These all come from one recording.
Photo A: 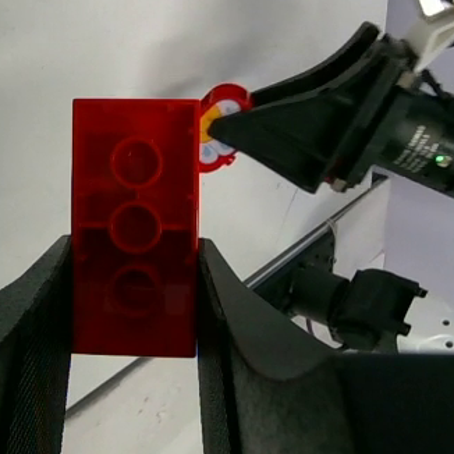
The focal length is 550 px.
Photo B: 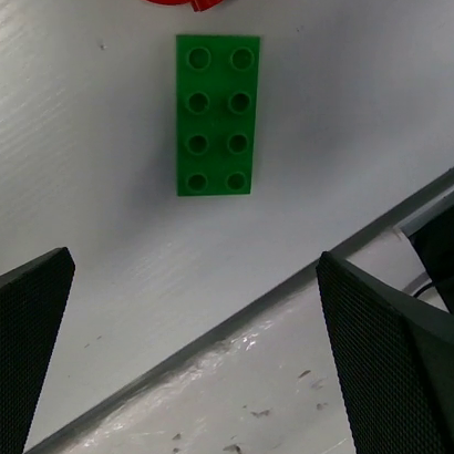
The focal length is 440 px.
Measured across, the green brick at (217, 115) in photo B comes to 3.1 cm.
